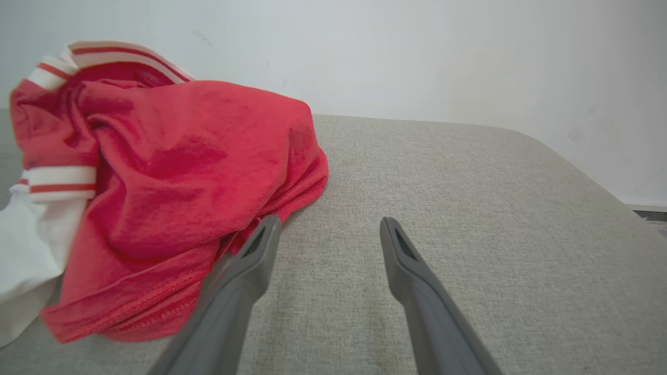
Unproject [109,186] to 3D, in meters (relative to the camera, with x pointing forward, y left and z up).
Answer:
(0.133, 0.118, 0.000)

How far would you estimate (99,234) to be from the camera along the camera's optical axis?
0.402 ft

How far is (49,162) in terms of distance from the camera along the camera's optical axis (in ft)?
0.38

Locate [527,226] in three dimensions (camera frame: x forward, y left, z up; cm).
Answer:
(21.3, -16.6, -3.4)

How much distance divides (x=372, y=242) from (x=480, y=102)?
0.57 m

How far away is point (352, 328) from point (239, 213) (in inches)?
3.51

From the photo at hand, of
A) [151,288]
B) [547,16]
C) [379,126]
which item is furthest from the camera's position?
[547,16]

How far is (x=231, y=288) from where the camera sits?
0.07 meters

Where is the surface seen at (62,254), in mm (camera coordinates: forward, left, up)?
(123, 136, -34)

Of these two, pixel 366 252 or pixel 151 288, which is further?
pixel 366 252

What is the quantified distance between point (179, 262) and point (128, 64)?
142mm

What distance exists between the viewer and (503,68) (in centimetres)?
55.0

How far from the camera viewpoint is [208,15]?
49.3 centimetres

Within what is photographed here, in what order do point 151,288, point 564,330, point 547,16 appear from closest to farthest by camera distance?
1. point 151,288
2. point 564,330
3. point 547,16

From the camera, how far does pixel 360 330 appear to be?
14.0 cm

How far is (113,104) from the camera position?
138mm

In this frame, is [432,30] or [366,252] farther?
[432,30]

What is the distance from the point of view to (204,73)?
1.820ft

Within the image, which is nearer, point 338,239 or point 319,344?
point 319,344

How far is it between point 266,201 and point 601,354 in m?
0.22

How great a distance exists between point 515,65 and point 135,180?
2.310ft

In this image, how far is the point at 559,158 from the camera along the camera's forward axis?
35.6cm

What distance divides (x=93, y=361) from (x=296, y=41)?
0.56 meters
